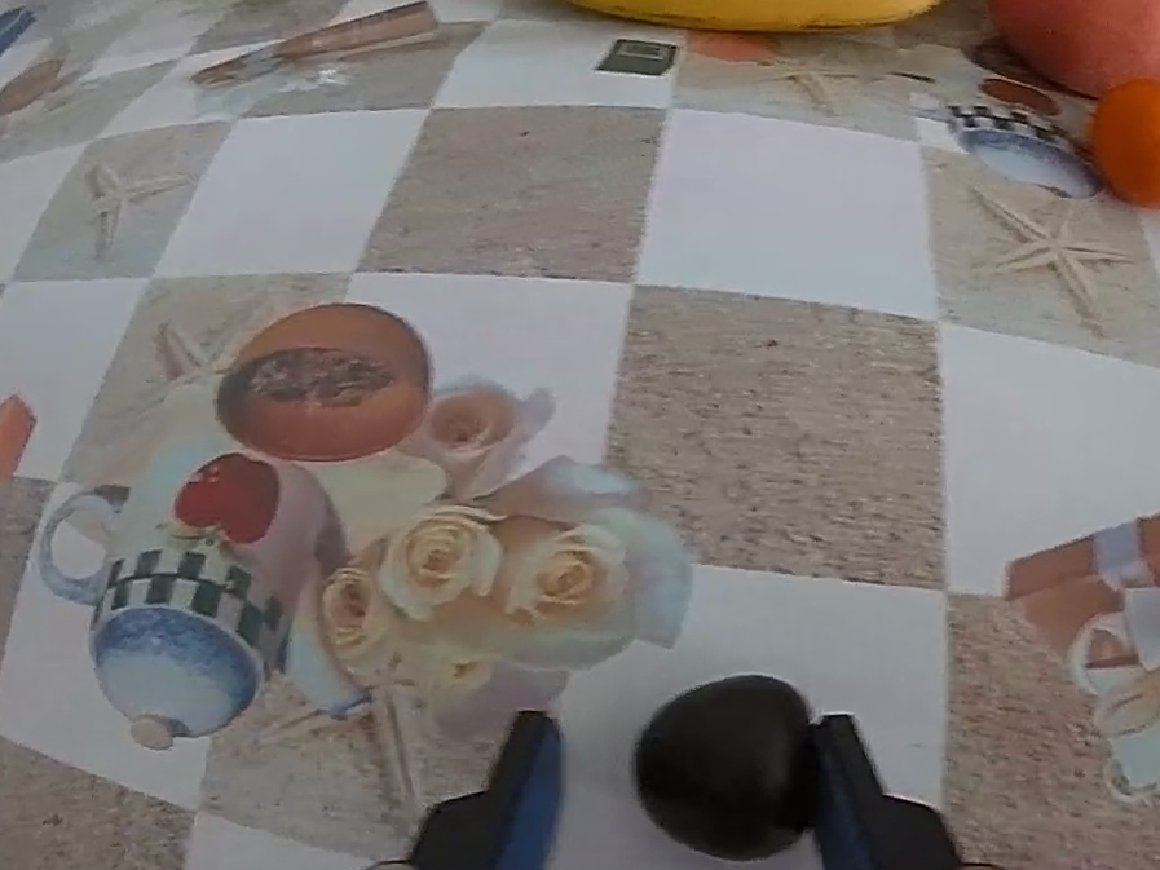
**Suppose the image were accidentally flipped horizontally. Would the dark fruit at pixel (722, 765) then show up to the right or left of the tangerine at pixel (1152, 148)? Return JSON.**
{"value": "right"}

**Would you need to add to the tangerine at pixel (1152, 148)'s x-coordinate to reach the centre's x? Return JSON.**
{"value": "no"}

**If the tangerine at pixel (1152, 148) is ranked as more distant from the camera than the dark fruit at pixel (722, 765), is that ranking correct or wrong? Return JSON.**
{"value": "correct"}

